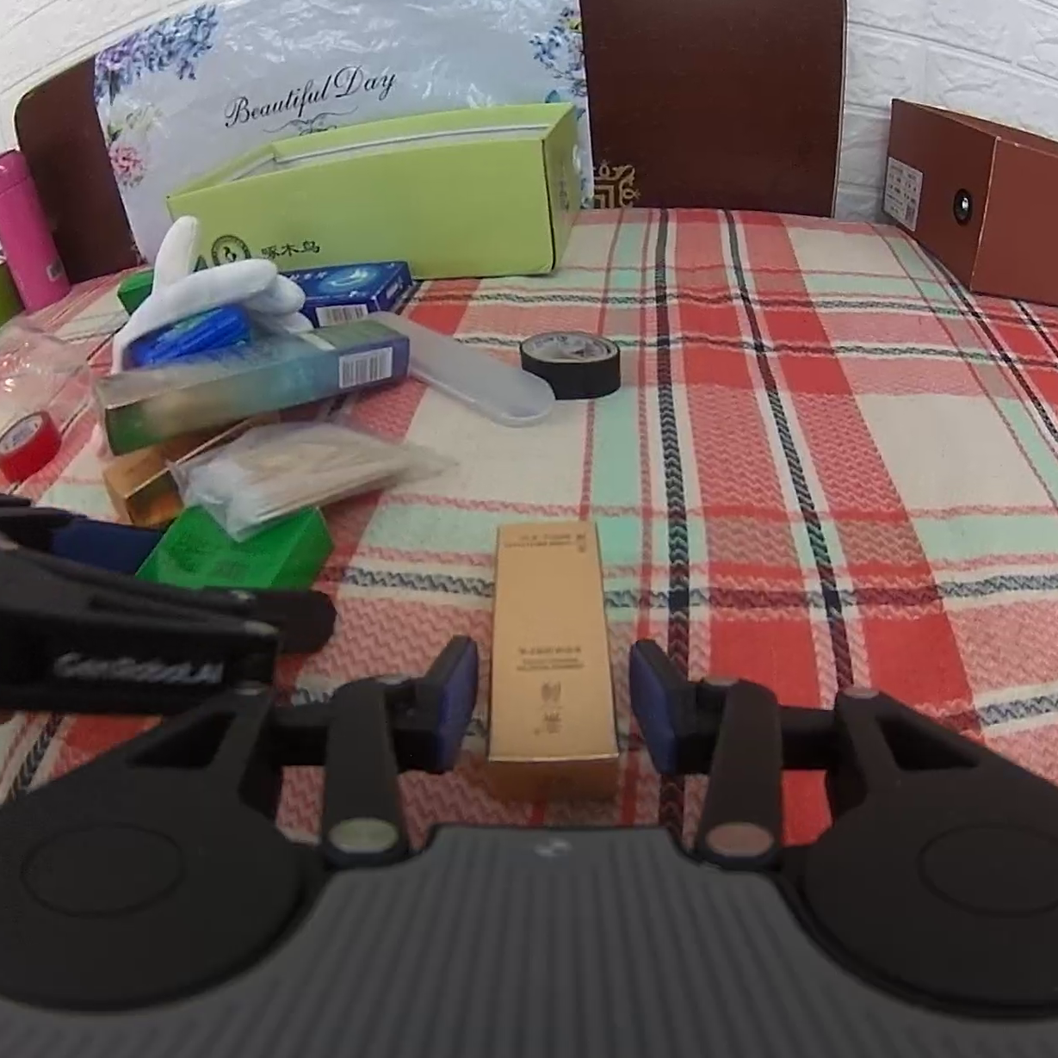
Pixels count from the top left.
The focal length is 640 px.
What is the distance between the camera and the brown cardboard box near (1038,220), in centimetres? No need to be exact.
Close to 30 cm.
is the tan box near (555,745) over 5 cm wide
No
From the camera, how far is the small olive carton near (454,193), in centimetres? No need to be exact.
About 35 cm from the camera.
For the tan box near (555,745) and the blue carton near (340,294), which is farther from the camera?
That's the blue carton.
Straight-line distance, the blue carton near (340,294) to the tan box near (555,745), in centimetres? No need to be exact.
Close to 31 cm.
